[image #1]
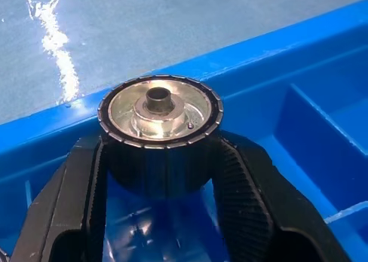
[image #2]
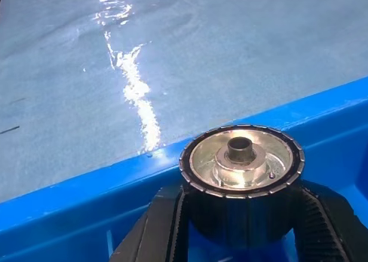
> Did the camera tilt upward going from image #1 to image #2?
yes
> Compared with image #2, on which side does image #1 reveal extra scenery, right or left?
right
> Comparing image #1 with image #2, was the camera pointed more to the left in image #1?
no
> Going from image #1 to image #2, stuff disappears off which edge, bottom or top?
bottom
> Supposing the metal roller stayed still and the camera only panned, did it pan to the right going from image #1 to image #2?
no
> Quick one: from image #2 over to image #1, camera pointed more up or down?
down
